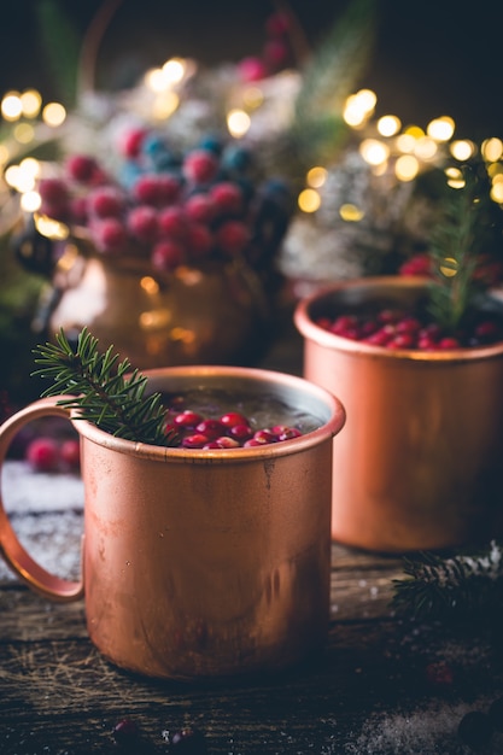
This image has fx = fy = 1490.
est. length of the mug rim at (223, 454) (inches): 3.8
real distance the copper vase at (162, 306) to the mug rim at (223, 454) (inches): 8.1
the red berry cluster at (162, 203) longest visible dimension (inches): 4.7
the mug rim at (223, 454)/the copper vase at (162, 306) closer to camera: mug rim
